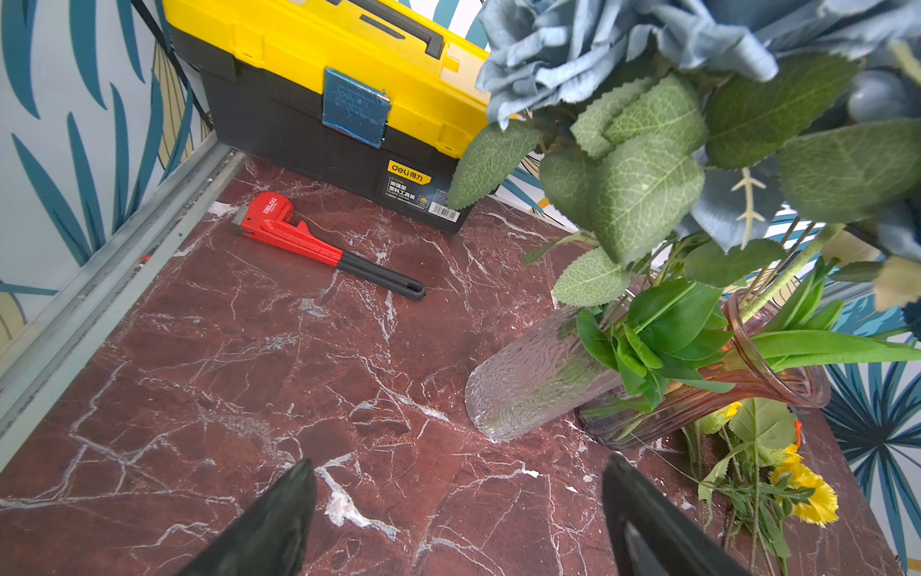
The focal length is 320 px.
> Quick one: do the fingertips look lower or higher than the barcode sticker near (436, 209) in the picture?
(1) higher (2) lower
(2)
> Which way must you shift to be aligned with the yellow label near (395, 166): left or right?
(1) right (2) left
(2)
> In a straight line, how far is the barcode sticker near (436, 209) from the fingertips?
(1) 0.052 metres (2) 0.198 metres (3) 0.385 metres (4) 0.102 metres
(3)
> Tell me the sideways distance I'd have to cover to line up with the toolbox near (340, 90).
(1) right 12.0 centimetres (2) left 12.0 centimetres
(2)
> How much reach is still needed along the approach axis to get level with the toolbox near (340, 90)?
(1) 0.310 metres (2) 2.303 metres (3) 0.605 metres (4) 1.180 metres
(1)
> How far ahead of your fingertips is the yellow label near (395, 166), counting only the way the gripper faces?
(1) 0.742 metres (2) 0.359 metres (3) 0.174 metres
(2)
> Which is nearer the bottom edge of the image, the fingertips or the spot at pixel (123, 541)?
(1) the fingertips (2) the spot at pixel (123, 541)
(2)
